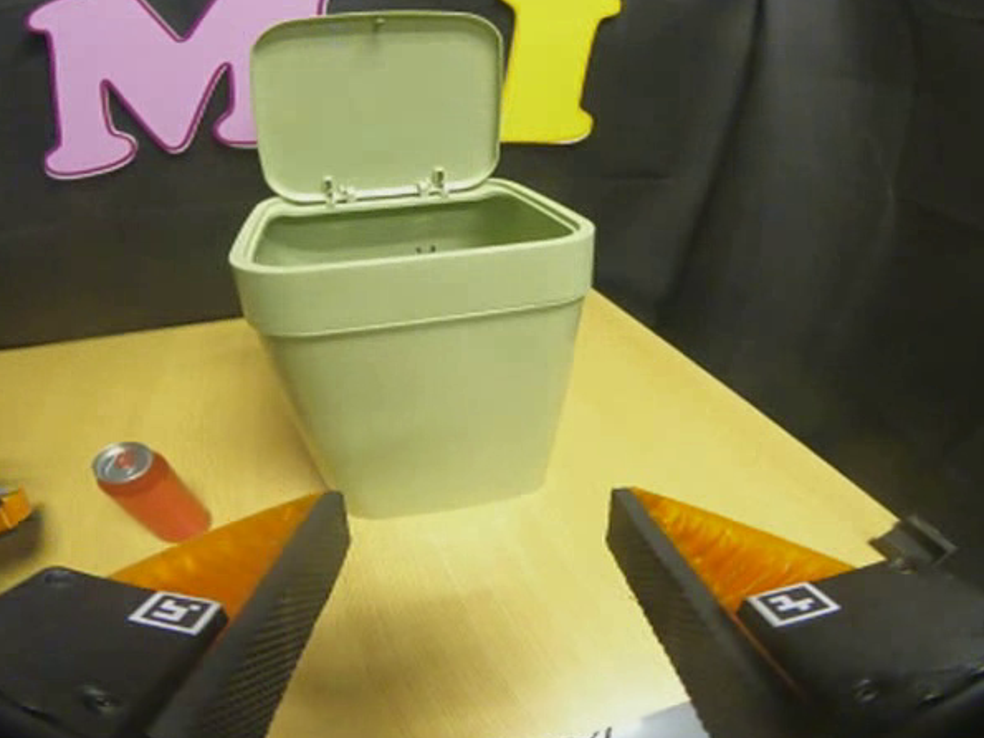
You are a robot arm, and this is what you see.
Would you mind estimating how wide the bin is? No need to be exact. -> 8 inches
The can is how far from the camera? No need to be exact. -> 13 inches
